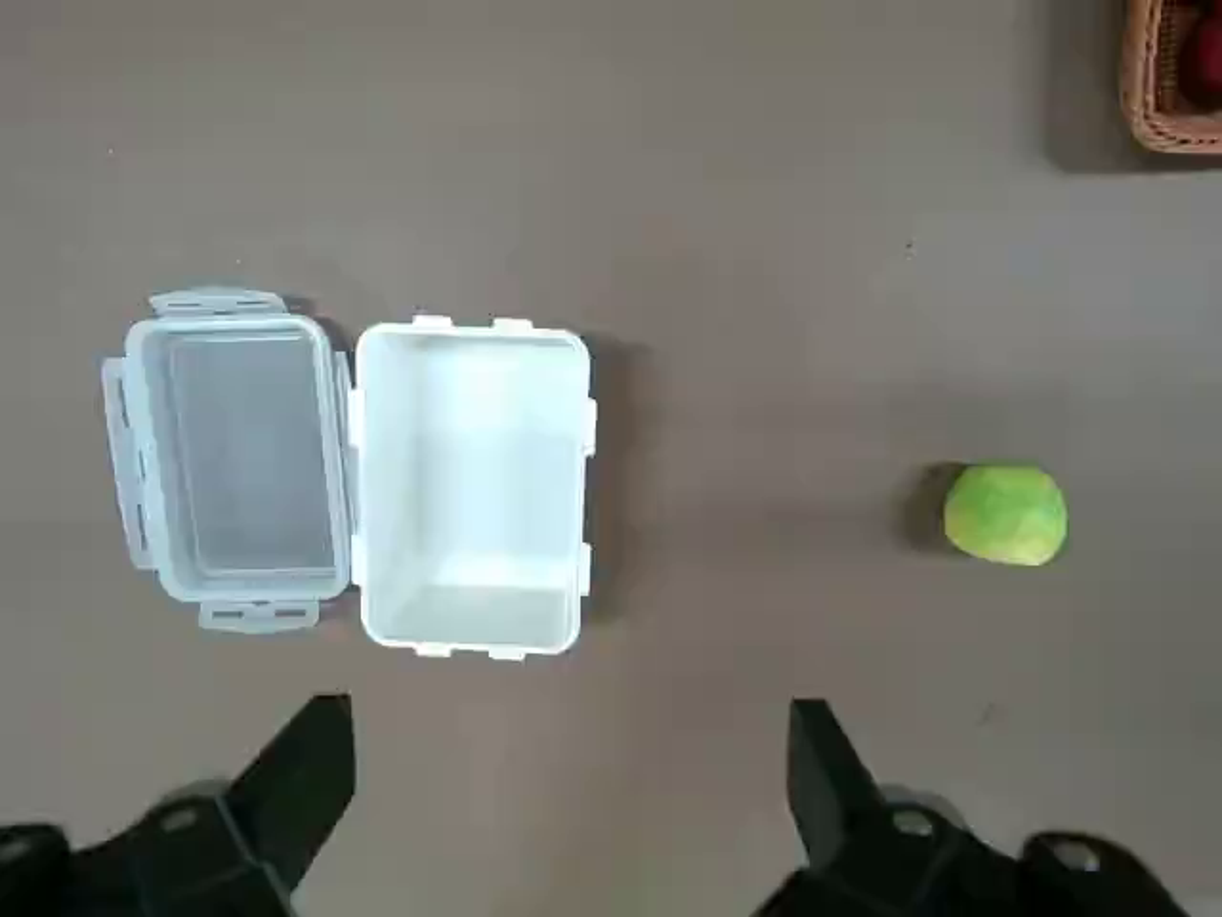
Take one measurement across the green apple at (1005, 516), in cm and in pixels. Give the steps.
True span ≈ 7.0 cm
Edge pixels: (1005, 467), (1005, 562)
Span in the image = 562 - 467 = 95 px
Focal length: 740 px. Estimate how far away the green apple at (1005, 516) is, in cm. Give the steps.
Depth = focal length × true span / span in the image = 740 × 7.0 / 95 = 54.5 cm
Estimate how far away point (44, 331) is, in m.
0.57
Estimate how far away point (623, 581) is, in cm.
60.3
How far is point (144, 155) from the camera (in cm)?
54.9
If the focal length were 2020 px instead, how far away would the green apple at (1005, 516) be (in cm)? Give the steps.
Depth = focal length × true span / span in the image = 2020 × 7.0 / 95 = 148.8 cm
